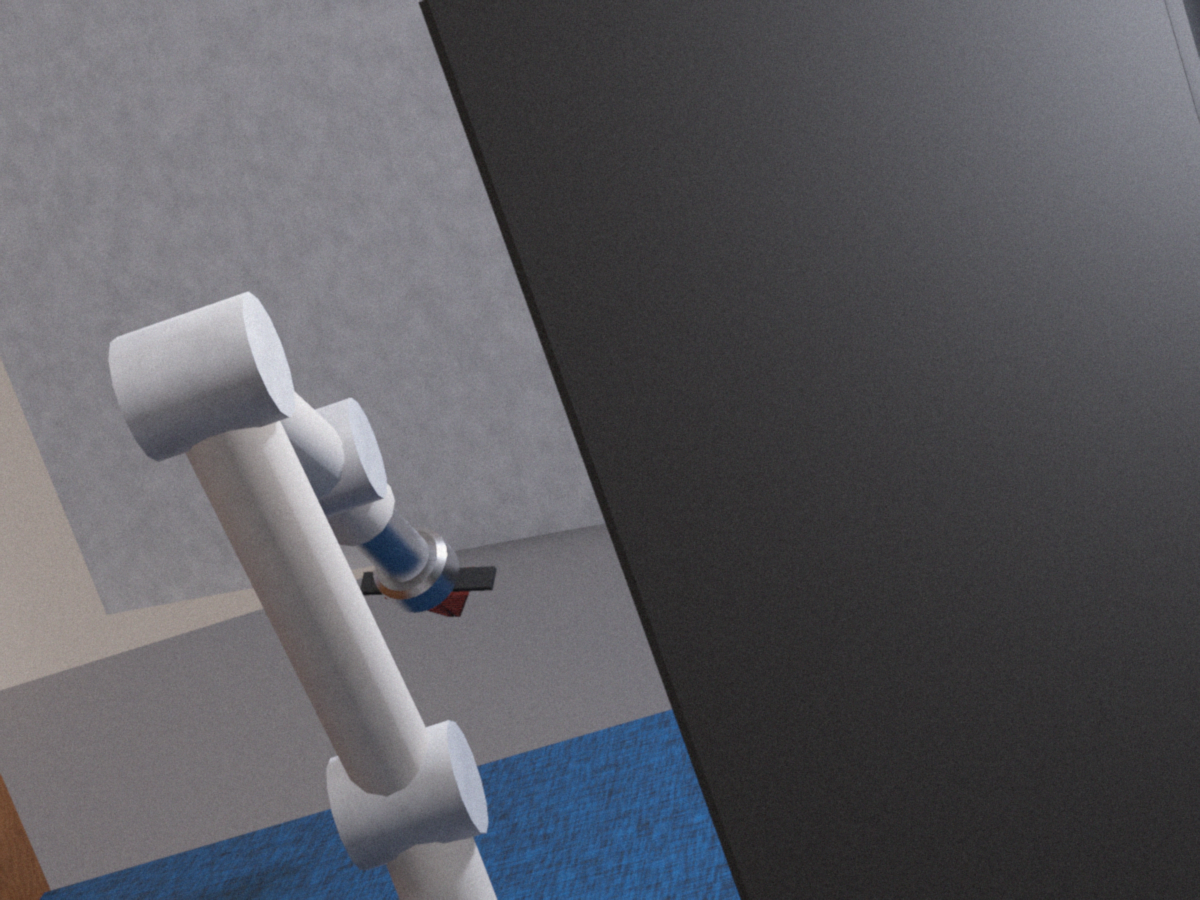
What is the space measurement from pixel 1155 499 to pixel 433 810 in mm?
698

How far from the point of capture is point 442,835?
1417 mm

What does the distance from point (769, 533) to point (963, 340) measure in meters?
0.110

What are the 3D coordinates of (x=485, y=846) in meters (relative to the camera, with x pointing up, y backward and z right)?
(-0.309, -1.738, -0.089)

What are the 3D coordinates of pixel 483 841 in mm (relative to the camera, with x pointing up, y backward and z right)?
(-307, -1750, -91)

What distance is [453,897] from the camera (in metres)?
1.430

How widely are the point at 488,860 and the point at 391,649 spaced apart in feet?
11.625

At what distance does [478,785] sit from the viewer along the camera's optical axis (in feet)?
4.799

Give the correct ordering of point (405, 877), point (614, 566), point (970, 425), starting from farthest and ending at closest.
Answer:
point (614, 566) > point (405, 877) > point (970, 425)

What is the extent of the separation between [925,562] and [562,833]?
90.9 centimetres

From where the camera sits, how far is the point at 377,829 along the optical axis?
1409mm

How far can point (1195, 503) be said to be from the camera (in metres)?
0.810

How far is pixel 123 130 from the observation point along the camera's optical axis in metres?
5.992

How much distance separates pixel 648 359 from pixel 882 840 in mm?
215

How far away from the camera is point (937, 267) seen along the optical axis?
81.2cm

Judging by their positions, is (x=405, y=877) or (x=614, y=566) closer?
(x=405, y=877)

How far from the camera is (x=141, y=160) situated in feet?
19.682

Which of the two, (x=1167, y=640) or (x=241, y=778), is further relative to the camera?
(x=241, y=778)

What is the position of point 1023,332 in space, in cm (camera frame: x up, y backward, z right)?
(4.3, -80.9, 15.4)

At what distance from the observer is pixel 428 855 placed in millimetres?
1422

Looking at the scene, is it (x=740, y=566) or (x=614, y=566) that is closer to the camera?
(x=740, y=566)

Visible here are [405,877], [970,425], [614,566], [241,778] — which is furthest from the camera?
[614,566]

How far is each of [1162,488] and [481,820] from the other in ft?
2.367
